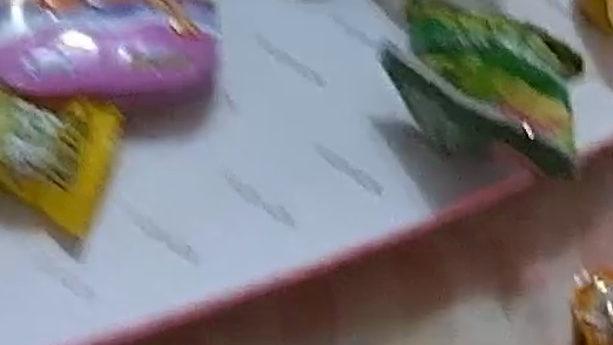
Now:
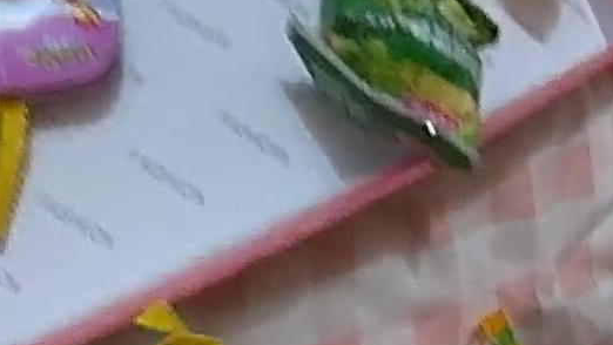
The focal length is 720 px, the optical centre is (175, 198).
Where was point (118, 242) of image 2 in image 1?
[203, 259]
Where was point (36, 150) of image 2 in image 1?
[125, 161]
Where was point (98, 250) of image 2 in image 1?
[182, 265]
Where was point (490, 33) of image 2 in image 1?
[574, 67]
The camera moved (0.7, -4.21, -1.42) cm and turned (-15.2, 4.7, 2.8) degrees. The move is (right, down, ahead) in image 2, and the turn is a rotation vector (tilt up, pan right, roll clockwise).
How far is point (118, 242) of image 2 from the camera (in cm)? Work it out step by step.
In image 1: (203, 259)
Lens distortion: small
Corrected for the turn = (203, 259) rotated by (15.2, -4.7, -2.8) degrees = (142, 66)
Parallax in y = 66 - 242 = -176 px
Pixels from centre = 66 - 198 = -132 px
Depth = (focal length * move down - pixels from centre * move ahead) / parallax = (720 * (-4.21) - (-132) * (-1.42)) / (-176) = (-3031.2 - 187.44) / (-176) = -3218.64 / (-176) = 18.3 cm
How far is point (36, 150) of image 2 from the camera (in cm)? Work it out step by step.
In image 1: (125, 161)
Lens distortion: small
Corrected for the turn = (125, 161) rotated by (15.2, -4.7, -2.8) degrees = (54, -35)
Parallax in y = -35 - 150 = -185 px
Pixels from centre = -35 - 198 = -233 px
Depth = (focal length * move down - pixels from centre * move ahead) / parallax = (720 * (-4.21) - (-233) * (-1.42)) / (-185) = (-3031.2 - 330.86) / (-185) = -3362.06 / (-185) = 18.2 cm
